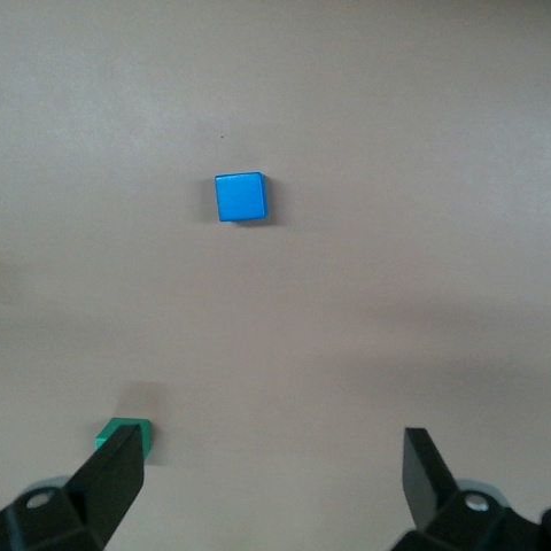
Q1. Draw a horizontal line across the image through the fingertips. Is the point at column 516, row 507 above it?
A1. No.

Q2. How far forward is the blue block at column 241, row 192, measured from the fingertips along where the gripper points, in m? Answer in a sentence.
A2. The fingertips would draw level with the blue block at column 241, row 192 after a forward move of 0.327 metres.

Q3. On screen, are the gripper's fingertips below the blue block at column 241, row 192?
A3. Yes.

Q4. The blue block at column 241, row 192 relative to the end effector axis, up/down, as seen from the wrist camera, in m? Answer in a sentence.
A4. The up/down move of the end effector in its own frame that lines it up with the blue block at column 241, row 192 is 0.114 metres up.

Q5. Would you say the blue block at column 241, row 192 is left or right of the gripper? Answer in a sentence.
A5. To reach the blue block at column 241, row 192, the hand has to go left.

